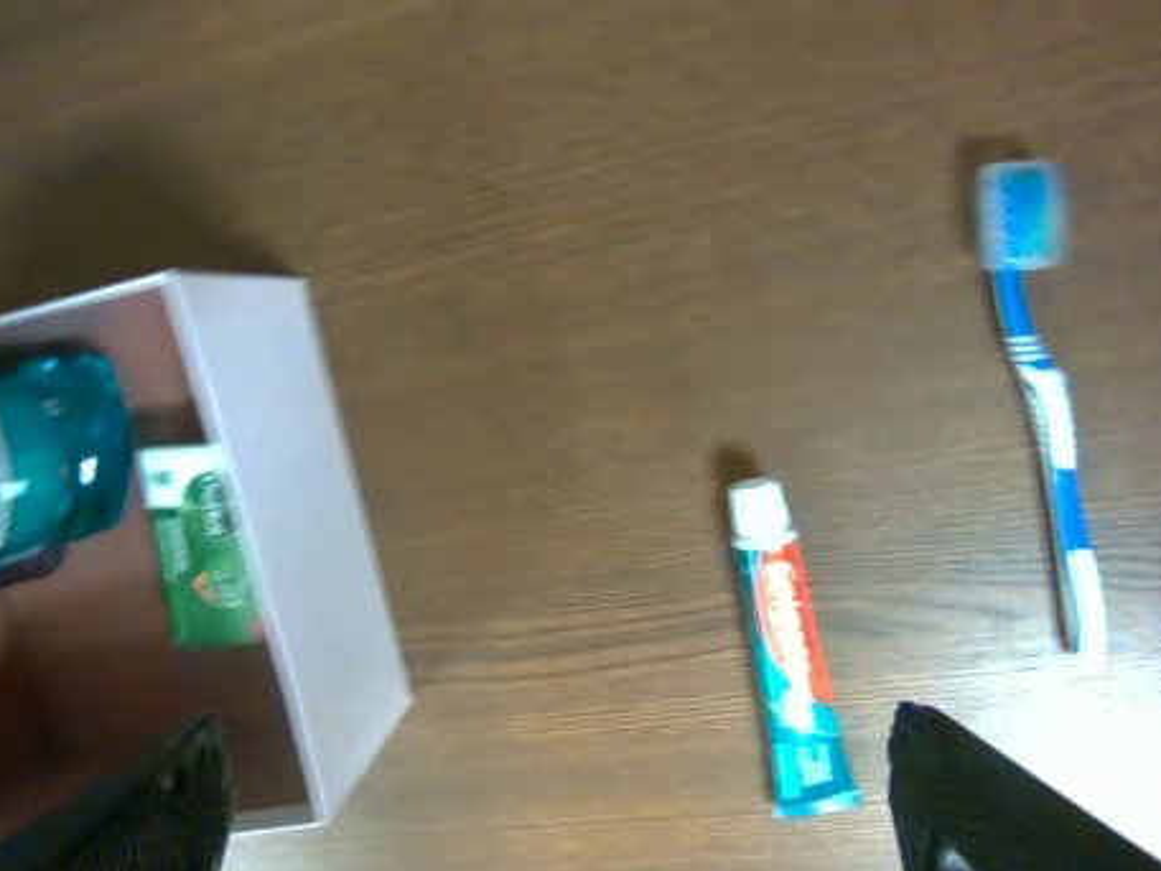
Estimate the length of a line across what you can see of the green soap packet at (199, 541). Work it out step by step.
True size ≈ 8.6 cm
Edge pixels: (180, 447), (221, 646)
Apparent size = sqrt((221 - 180)^2 + (646 - 447)^2) = 203 px
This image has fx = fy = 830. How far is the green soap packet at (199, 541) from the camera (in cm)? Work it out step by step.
Distance = focal length * true size / apparent size = 830 * 8.6 / 203 = 35.2 cm
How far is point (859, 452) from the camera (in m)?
0.316
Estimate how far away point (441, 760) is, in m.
0.373
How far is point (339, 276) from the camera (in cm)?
34.0
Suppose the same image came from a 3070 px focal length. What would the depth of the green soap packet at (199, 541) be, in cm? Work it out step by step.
Distance = focal length * true size / apparent size = 3070 * 8.6 / 203 = 130.1 cm
